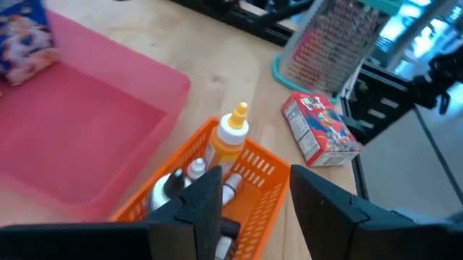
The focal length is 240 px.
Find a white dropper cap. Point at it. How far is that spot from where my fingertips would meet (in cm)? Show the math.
Where the fingertips would meet: at (255, 173), depth ≈ 11.0 cm
White dropper cap: at (197, 168), depth ≈ 23.5 cm
Forward = object depth - fingertip depth = 23.5 - 11.0 = 12.5 cm
Right of the fingertips ≈ -4.6 cm
Down from the fingertips ≈ 1.7 cm
Straight-line distance = √(forward² + right² + down²) = √(12.5² + (-4.6)² + 1.7²) = 13.4 cm
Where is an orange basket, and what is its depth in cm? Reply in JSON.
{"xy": [255, 206], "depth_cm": 27.6}
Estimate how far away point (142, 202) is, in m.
0.20
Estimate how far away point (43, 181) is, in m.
0.23
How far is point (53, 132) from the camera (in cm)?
25.9
